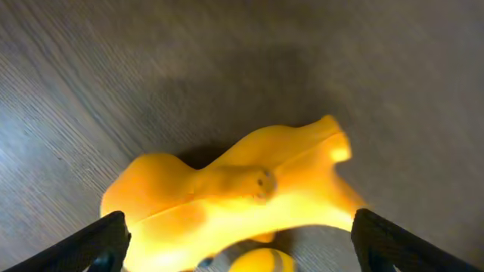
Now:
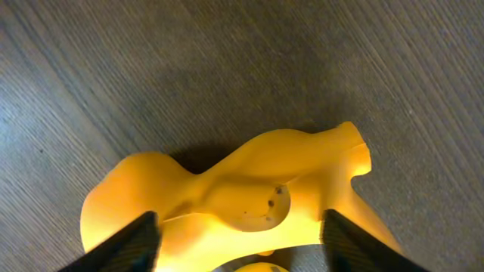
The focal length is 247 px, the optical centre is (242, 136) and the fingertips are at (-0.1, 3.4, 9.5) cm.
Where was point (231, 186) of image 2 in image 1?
[226, 173]
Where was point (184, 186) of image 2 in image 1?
[188, 180]
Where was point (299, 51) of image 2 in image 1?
[285, 57]
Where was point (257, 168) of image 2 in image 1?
[249, 160]
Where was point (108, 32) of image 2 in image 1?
[114, 49]
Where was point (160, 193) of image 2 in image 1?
[168, 188]
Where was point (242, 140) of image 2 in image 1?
[238, 138]
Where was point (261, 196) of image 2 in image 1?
[251, 176]
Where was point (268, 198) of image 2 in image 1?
[257, 177]
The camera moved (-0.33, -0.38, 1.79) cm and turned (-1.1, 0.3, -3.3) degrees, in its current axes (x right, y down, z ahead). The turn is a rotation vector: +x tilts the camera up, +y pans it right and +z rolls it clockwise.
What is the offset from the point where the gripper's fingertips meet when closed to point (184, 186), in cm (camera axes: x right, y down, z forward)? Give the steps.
Match in image 1: (188, 180)
Lens distortion: small
With the camera's turn undone = (188, 180) rotated by (1.1, -0.3, 3.3) degrees = (185, 172)
Disparity in y = 172 − 186 = -14 px
Pixels from centre = 172 − 136 = 36 px
Depth = (focal length × move down − pixels from centre × move ahead) / disparity = (247 × (-0.38) − 36 × 1.79) / (-14) = (-93.86 − 64.44) / (-14) = -158.3 / (-14) = 11.3 cm
Right of the camera = (x − centre x) × depth / focal length = (184 − 242) × 11.3 / 247 = -2.7 cm
Down from the camera = (y − centre y) × depth / focal length = (186 − 136) × 11.3 / 247 = 2.3 cm
From the fingertips = (right, down, depth) − fingertips = (-2.7, 2.3, 11.3) − (-0.1, 3.4, 9.5) = (-2.6, -1.1, 1.8) cm
If I closed now, would that point be between the fingertips? no
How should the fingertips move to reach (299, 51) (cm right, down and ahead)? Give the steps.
Match in image 1: (285, 57)
Lens distortion: small
With the camera's turn undone = (285, 57) rotated by (1.1, -0.3, 3.3) degrees = (289, 54)
Disparity in x = 289 − 299 = -10 px
Pixels from centre = 289 − 242 = 47 px
Depth = (focal length × move right − pixels from centre × move ahead) / disparity = (247 × (-0.33) − 47 × 1.79) / (-10) = (-81.51 − 84.13) / (-10) = -165.64 / (-10) = 16.6 cm
Right of the camera = (x − centre x) × depth / focal length = (299 − 242) × 16.6 / 247 = 3.8 cm
Down from the camera = (y − centre y) × depth / focal length = (51 − 136) × 16.6 / 247 = -5.7 cm
From the fingertips = (right, down, depth) − fingertips = (3.8, -5.7, 16.6) − (-0.1, 3.4, 9.5) = (3.9, -9.1, 7.1) cm
If I closed now, would that point be between the fingertips? no
